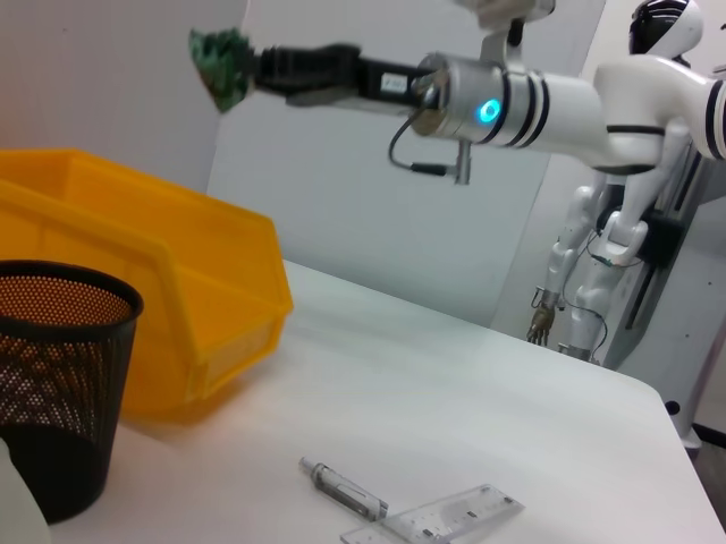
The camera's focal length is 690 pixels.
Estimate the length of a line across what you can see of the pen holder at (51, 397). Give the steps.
Real size: about 12.7 cm
Edge pixels: (72, 265), (72, 517)
Apparent size = 517 - 265 = 252 px
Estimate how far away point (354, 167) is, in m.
0.86
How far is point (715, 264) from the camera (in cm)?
188.1
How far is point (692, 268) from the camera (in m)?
1.90
